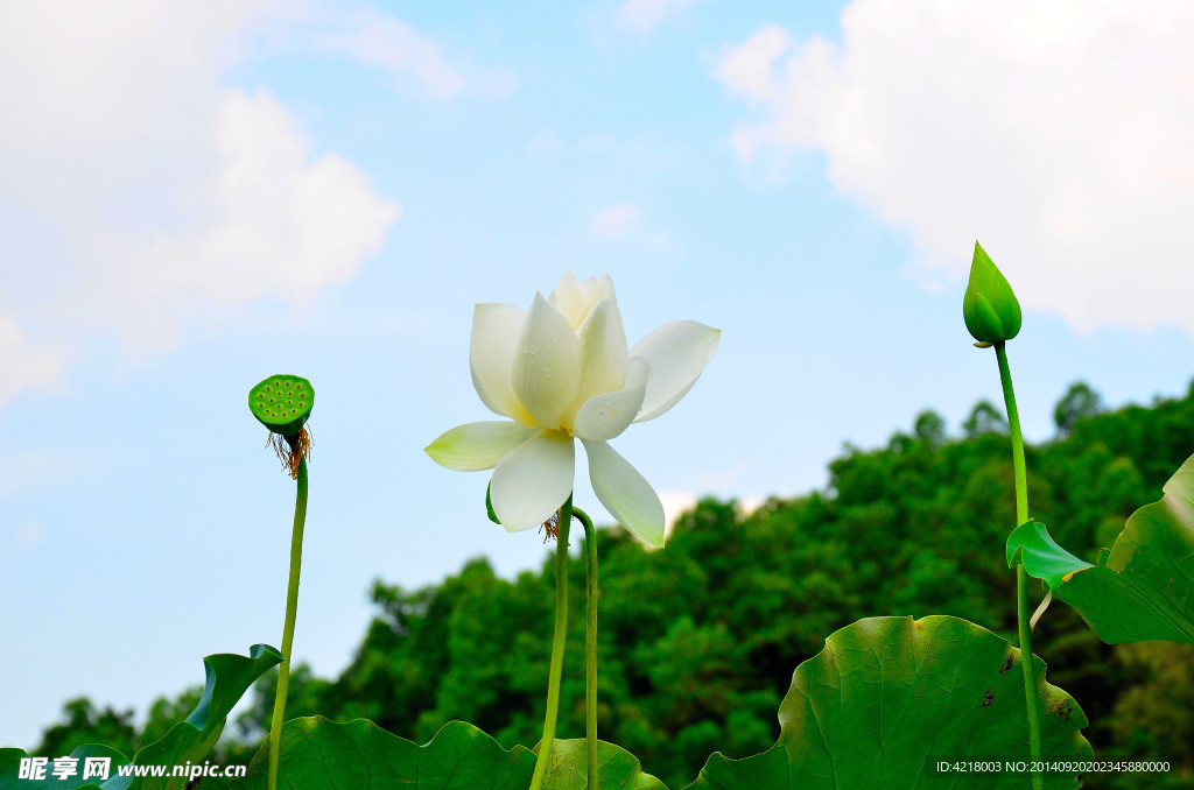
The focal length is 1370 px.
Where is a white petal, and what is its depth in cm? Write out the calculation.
Location: (546, 364)
Edge pixels: (541, 294), (547, 428)
Apparent size = √((547 − 541)² + (428 − 294)²) = 134 px
Physical size ≈ 10.6 cm
Distance from the camera = focal length × physical size ÷ apparent size = 1370 × 10.6 ÷ 134 = 108.4 cm
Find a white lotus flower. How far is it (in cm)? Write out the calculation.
Location: (569, 401)
Edge pixels: (491, 499), (673, 323)
Apparent size = √((673 − 491)² + (499 − 323)²) = 253 px
Physical size ≈ 20.3 cm
Distance from the camera = focal length × physical size ÷ apparent size = 1370 × 20.3 ÷ 253 = 109.9 cm
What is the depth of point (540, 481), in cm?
106.1
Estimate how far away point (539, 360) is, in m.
1.080
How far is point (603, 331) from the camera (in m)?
1.095
